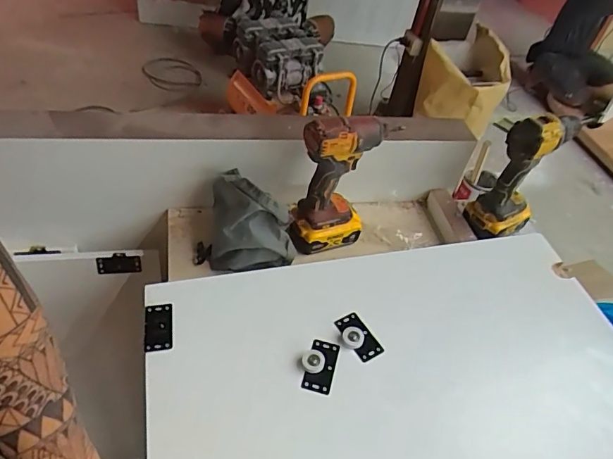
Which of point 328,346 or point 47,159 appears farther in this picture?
point 47,159

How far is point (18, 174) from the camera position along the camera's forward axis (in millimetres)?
731

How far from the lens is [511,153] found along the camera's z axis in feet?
2.559

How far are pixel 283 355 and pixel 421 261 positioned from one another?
28.9 centimetres

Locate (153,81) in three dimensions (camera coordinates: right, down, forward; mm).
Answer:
(-887, -858, 2706)

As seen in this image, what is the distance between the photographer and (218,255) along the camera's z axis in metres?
0.755

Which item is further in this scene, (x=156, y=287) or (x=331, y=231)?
(x=331, y=231)

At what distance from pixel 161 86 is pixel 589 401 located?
2630mm

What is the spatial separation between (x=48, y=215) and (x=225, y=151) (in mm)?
323

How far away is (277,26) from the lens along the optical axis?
206.2 cm

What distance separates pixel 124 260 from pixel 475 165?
6.012ft

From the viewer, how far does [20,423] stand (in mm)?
366

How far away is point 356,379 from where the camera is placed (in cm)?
62.8

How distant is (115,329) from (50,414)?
529 millimetres

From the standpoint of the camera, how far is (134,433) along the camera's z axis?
89.0 centimetres

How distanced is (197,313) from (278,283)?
0.421ft

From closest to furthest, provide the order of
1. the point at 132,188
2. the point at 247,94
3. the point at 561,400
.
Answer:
the point at 561,400 → the point at 132,188 → the point at 247,94

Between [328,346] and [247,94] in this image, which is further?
[247,94]

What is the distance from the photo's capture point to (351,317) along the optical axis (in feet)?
2.272

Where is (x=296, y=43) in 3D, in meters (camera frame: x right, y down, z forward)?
(-0.045, -0.818, 2.054)

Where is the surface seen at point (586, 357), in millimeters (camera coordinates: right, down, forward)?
(407, 187, 680)

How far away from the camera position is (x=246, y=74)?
2.139 metres

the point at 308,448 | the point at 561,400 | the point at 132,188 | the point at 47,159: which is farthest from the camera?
the point at 132,188
